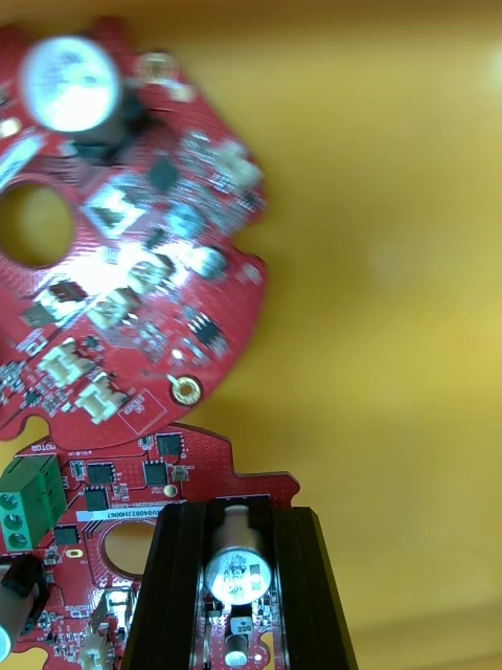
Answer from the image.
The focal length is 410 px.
Of point (438, 249) and point (114, 153), the shallower in depth is point (114, 153).
Along the optical axis, point (365, 286) is offset behind point (140, 24) by 1.1in.
The estimated depth of point (142, 322) from the camera is 3.8in.
The camera depth at point (157, 312) is 3.8in.
Point (427, 223) lies at roughly 4.3in from the camera.
The vector from point (427, 223) to point (157, 312) has a length of 2.9in.
Between point (438, 249) and point (142, 322), the distance is 3.2in.
